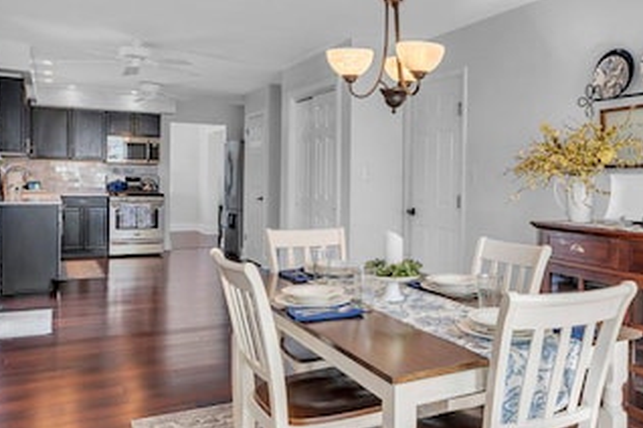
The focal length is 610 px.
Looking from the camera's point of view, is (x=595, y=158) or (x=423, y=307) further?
(x=595, y=158)

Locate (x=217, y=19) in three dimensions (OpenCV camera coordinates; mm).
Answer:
(-779, -1509, 4830)

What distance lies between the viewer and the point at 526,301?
1.40 m

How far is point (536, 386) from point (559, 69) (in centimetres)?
268

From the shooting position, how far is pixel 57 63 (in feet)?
22.8

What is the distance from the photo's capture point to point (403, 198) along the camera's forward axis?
536cm

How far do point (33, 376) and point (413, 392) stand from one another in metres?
3.11

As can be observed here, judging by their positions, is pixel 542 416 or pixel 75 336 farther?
pixel 75 336

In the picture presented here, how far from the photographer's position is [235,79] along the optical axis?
7611 millimetres

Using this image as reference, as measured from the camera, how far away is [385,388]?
5.09ft

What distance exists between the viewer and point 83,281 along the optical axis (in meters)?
7.32

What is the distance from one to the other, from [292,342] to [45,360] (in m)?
2.02

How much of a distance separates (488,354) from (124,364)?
3.04m

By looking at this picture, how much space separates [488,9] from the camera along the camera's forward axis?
4.15 metres

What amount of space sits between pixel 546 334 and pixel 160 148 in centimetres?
894

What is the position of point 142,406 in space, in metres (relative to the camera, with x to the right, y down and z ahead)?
(-0.92, 1.01, 3.36)

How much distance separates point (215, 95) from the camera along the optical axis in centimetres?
913

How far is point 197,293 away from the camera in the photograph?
6.45 meters

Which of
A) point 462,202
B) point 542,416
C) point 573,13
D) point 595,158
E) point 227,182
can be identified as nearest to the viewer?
point 542,416

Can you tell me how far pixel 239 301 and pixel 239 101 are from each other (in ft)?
24.9

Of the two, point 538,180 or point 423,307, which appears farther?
point 538,180

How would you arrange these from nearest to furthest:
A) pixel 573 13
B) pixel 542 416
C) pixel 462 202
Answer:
pixel 542 416 → pixel 573 13 → pixel 462 202

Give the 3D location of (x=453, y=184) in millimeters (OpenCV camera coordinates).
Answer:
(1055, -232, 4730)
